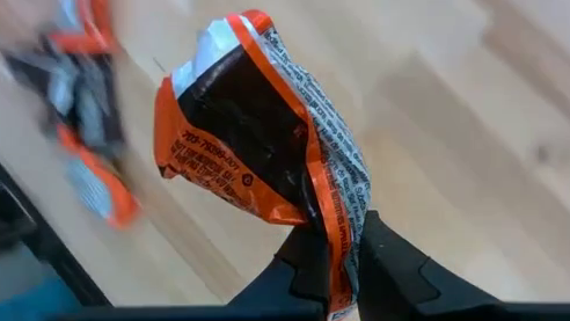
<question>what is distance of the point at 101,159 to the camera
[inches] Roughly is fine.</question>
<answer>approximately 11 in</answer>
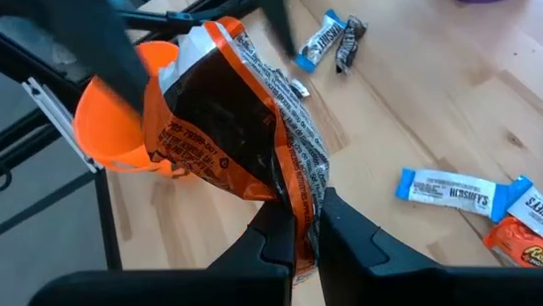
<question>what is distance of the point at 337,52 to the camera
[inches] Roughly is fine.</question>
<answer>approximately 16 in</answer>
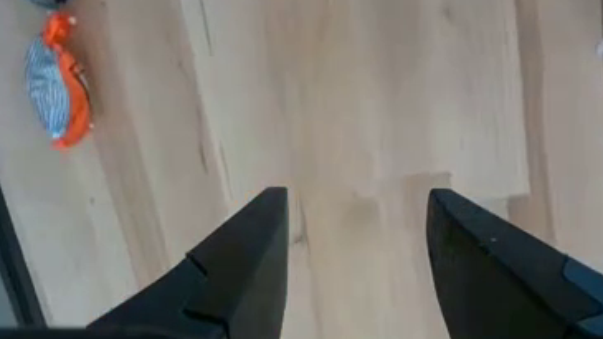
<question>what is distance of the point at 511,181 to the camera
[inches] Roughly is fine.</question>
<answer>approximately 12 in</answer>
